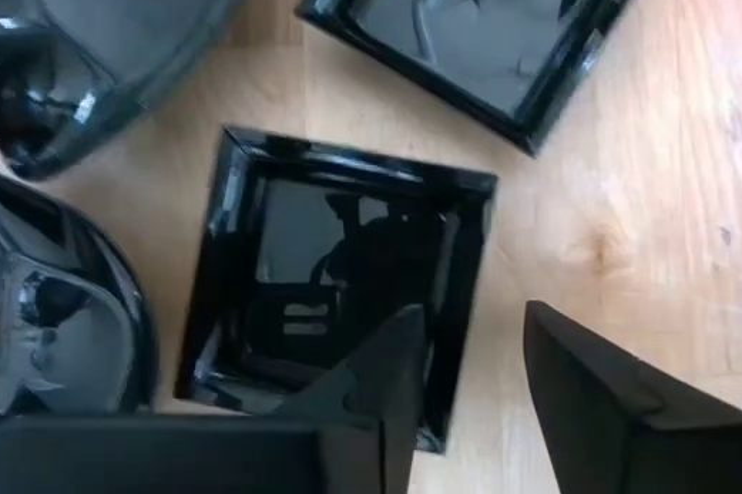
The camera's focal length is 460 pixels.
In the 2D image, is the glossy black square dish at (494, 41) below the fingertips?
no
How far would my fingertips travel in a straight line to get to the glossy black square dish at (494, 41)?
~6.6 centimeters
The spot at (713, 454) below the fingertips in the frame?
yes
